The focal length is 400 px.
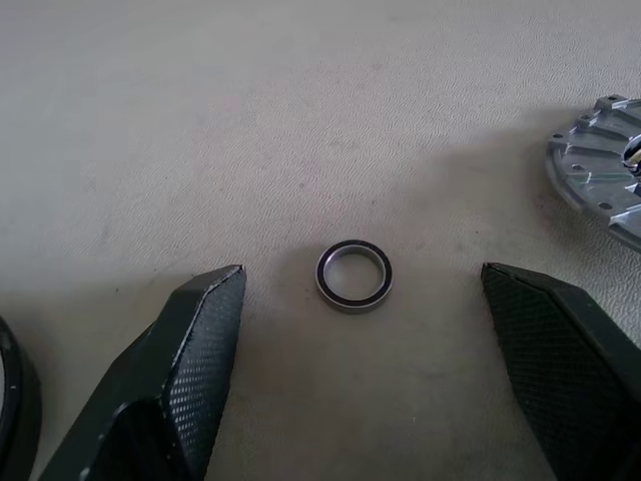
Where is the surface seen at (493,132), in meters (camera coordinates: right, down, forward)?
(0.060, -0.038, 0.134)

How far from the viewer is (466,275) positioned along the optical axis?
0.106 m

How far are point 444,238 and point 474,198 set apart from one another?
0.018 m

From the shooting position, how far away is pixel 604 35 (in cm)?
15.8

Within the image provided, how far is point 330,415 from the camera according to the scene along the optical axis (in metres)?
0.087

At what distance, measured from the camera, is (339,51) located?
0.167m

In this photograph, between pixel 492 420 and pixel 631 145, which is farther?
pixel 631 145

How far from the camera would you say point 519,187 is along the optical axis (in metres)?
0.120

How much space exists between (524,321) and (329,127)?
9.3cm

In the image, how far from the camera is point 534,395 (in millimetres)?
74

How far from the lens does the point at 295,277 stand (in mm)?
109

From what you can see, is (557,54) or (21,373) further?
(557,54)

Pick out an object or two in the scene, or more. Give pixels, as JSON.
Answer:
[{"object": "small ring", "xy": [355, 276]}]

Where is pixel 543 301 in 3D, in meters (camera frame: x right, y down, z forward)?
(0.042, 0.011, 0.073)

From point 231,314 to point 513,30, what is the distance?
0.536 feet

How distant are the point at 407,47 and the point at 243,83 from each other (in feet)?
0.230

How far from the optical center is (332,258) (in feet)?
0.350

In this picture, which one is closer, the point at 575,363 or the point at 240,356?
the point at 575,363
